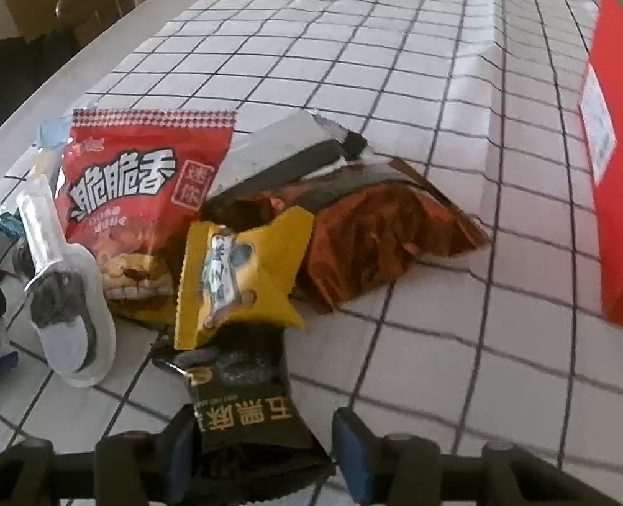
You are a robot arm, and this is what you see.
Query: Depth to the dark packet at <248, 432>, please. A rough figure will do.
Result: Approximately 13 centimetres.
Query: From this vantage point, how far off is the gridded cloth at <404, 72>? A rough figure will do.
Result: Approximately 35 centimetres.
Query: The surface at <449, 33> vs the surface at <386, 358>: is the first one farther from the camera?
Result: Yes.
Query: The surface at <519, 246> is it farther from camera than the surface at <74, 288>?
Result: Yes.
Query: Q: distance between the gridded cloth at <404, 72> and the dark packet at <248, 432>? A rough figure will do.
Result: Approximately 31 centimetres.
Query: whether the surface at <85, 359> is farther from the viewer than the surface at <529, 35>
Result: No.
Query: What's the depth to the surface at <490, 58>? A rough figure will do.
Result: Approximately 35 centimetres.
